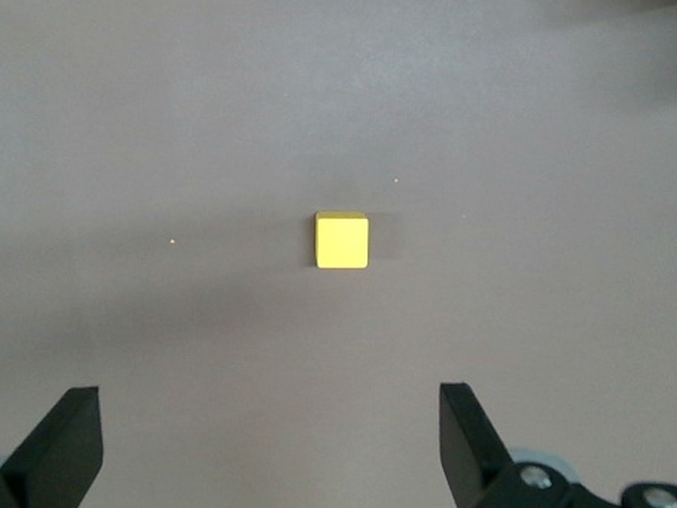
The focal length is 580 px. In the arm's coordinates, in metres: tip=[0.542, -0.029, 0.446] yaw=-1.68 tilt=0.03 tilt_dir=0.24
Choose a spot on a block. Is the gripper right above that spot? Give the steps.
Block: at (341, 242)
Where the gripper would land: (299, 205)
Offset right in the picture ≈ 0.042 m
Offset up in the picture ≈ -0.034 m
Picture right, in the arm's axes = (cos(yaw), sin(yaw)) = (cos(-1.68), sin(-1.68)) = (-0.109, -0.994)
Picture up, in the arm's axes = (-sin(yaw), cos(yaw)) = (0.994, -0.109)
Move = offset right * picture right + offset up * picture up = 0.042 * (-0.109, -0.994) + (-0.034) * (0.994, -0.109) = (-0.038, -0.038) m
New position = tip + move = (0.542, -0.029) + (-0.038, -0.038) = (0.504, -0.067) m
Distance to move = sqrt((-0.038)^2 + (-0.038)^2) = 0.054 m
Lined up (within 0.02 m)? 0.054 >= 0.02, so no
